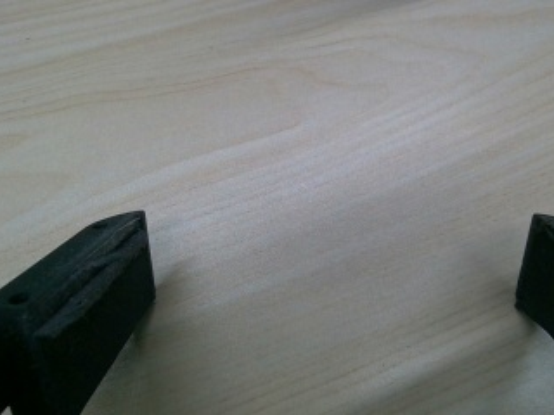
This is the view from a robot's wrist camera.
How far off is point (205, 113) from whoever took this picture? Answer: approx. 0.123 m
How far off is point (336, 381) from whoever took this picture? Answer: approx. 0.085 m
How far off is point (262, 324) from whoever took this picture? Answer: approx. 0.092 m
How far off is point (158, 170) from whoever took this picture? Answer: approx. 0.114 m
